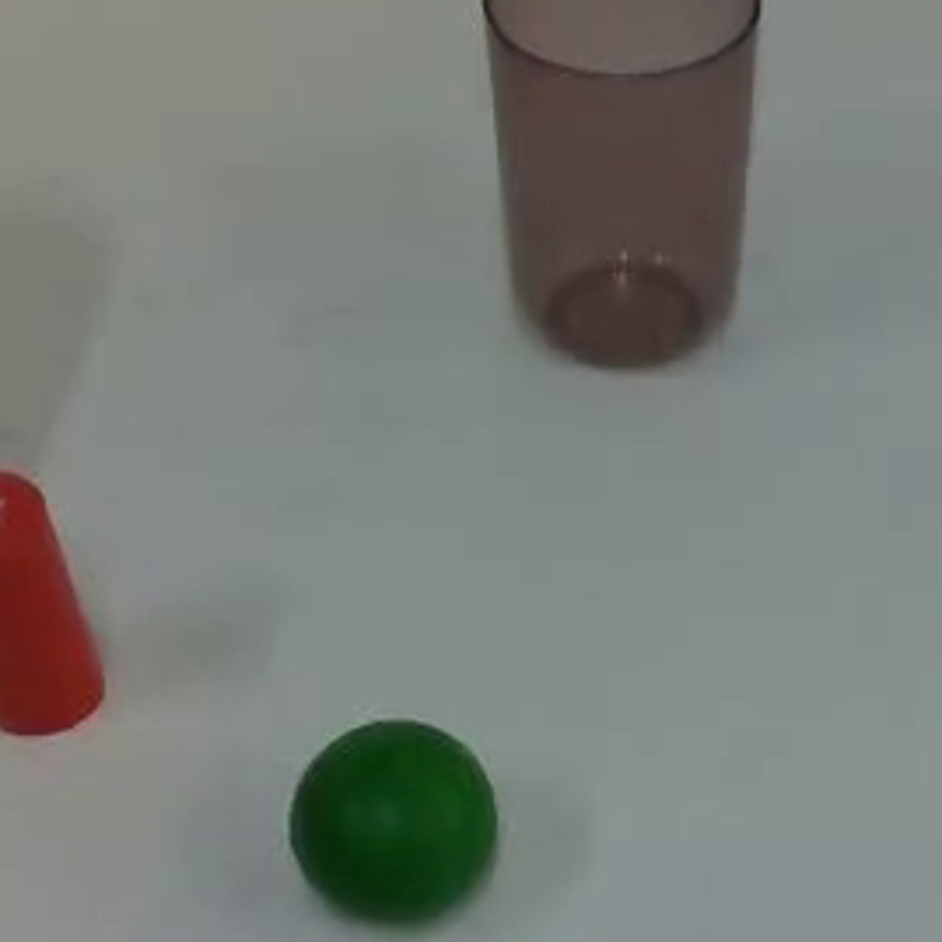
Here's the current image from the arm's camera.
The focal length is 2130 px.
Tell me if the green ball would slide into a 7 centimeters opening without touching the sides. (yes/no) Yes
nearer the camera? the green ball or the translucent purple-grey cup The green ball
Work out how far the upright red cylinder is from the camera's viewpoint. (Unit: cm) 46.4 centimeters
